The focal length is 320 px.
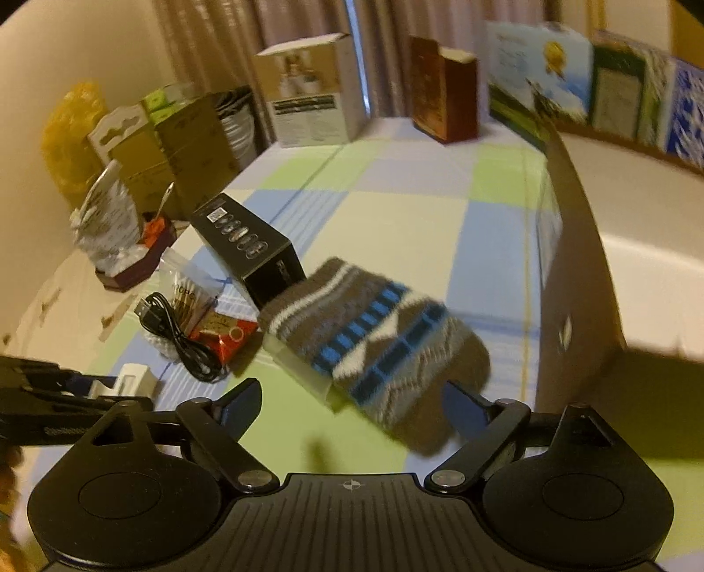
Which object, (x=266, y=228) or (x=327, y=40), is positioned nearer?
(x=266, y=228)

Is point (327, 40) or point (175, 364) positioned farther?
point (327, 40)

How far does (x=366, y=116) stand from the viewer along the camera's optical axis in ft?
1.816

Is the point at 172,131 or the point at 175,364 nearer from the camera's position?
the point at 175,364

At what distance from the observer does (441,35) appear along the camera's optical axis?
3.022 feet

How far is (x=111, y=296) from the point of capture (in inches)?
32.50

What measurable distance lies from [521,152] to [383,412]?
0.451m

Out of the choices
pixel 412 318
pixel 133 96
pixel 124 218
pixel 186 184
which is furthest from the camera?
pixel 133 96

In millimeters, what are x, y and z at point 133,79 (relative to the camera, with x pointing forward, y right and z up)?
(1149, -1152, 1193)

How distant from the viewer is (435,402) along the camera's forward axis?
0.184 m

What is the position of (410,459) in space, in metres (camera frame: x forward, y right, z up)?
(0.188, 0.037, -0.097)

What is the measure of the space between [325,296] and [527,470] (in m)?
0.185

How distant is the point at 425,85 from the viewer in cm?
41.4

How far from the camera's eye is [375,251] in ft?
1.046

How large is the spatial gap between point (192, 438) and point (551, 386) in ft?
0.606

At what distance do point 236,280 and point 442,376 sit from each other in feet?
0.517

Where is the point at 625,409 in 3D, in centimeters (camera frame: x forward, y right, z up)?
(10.9, 12.9, -4.9)

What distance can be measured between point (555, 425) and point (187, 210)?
3.839ft

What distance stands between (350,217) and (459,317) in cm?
17.6

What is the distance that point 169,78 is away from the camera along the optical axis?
1293 mm

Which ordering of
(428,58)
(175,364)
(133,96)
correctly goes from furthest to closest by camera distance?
1. (133,96)
2. (428,58)
3. (175,364)

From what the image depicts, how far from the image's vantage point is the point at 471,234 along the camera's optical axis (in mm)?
314

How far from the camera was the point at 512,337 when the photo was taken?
23.2 centimetres
